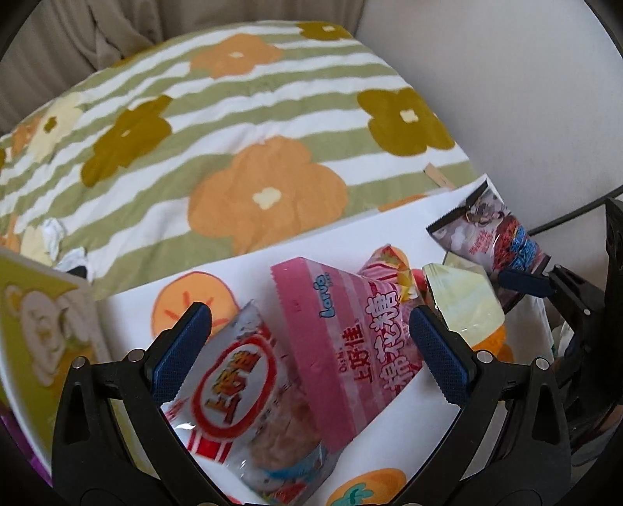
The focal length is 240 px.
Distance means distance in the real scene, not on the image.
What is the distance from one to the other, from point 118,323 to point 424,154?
0.63m

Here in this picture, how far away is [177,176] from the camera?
39.6 centimetres

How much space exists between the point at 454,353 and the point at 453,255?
0.16 metres

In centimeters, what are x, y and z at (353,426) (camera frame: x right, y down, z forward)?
(2.6, 11.2, 11.0)

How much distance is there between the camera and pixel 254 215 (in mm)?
408

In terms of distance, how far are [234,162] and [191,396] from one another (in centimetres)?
41.9

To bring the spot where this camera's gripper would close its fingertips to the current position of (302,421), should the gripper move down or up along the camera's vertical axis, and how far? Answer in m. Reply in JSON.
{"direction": "down", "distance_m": 0.067}

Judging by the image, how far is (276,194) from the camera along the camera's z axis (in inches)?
16.86

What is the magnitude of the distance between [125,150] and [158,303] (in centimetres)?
45.7

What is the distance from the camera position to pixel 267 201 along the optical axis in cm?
42.1

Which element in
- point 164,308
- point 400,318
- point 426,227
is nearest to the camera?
point 400,318

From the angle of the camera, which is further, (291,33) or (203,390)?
(291,33)

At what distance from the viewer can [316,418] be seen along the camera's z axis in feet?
0.36

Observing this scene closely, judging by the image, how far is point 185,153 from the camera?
417mm

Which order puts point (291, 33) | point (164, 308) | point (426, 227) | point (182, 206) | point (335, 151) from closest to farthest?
point (164, 308) < point (426, 227) < point (182, 206) < point (335, 151) < point (291, 33)

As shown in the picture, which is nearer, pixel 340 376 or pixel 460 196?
pixel 340 376

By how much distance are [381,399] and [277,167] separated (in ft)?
1.38

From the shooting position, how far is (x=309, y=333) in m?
0.13

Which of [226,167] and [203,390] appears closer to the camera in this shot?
[203,390]

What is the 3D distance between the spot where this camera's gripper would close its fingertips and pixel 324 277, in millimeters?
16

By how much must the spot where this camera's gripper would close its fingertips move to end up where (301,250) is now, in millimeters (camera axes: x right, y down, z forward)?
(-8, -26, 72)

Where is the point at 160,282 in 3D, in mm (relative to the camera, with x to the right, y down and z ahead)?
(-128, 36, 174)

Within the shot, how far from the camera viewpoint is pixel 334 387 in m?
0.12

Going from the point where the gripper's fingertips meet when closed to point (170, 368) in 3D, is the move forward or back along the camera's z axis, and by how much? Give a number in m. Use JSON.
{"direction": "back", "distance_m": 0.066}

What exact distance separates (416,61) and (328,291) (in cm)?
101.9

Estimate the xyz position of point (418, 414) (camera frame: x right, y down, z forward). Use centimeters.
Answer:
(9.9, 16.1, 16.2)

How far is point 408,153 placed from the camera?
50.0 cm
